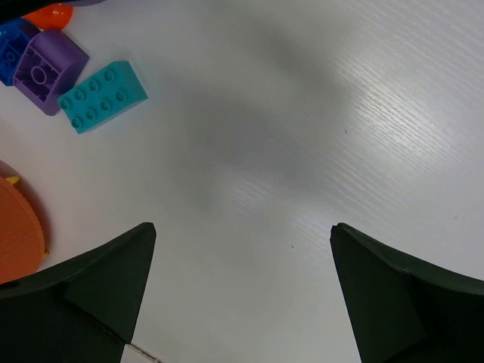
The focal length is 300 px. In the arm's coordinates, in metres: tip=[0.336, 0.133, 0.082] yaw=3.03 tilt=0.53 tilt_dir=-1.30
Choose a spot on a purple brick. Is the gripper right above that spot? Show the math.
Purple brick: at (53, 62)
Where the gripper would land: (269, 168)
Error right in the image: about -0.162 m
Error up in the image: about 0.081 m
Image right, in the arm's axes = (cos(yaw), sin(yaw)) = (cos(3.03), sin(3.03)) = (-0.994, 0.111)
Image up, in the arm's axes = (-sin(yaw), cos(yaw)) = (-0.111, -0.994)
Move = error right * image right + error up * image up = -0.162 * (-0.994, 0.111) + 0.081 * (-0.111, -0.994) = (0.152, -0.098) m
Target = tip + move = (0.336, 0.133) + (0.152, -0.098) = (0.488, 0.035) m
Length of the move = sqrt(0.152^2 + (-0.098)^2) = 0.181 m
Lined up (within 0.02 m)? 0.181 >= 0.02, so no
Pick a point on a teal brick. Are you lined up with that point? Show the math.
Teal brick: at (113, 91)
Where the gripper would land: (269, 168)
Error right in the image: about -0.116 m
Error up in the image: about 0.060 m
Image right, in the arm's axes = (cos(yaw), sin(yaw)) = (cos(3.03), sin(3.03)) = (-0.994, 0.111)
Image up, in the arm's axes = (-sin(yaw), cos(yaw)) = (-0.111, -0.994)
Move = error right * image right + error up * image up = -0.116 * (-0.994, 0.111) + 0.060 * (-0.111, -0.994) = (0.109, -0.073) m
Target = tip + move = (0.336, 0.133) + (0.109, -0.073) = (0.445, 0.060) m
Length of the move = sqrt(0.109^2 + (-0.073)^2) = 0.131 m
Lined up (within 0.02 m)? 0.131 >= 0.02, so no
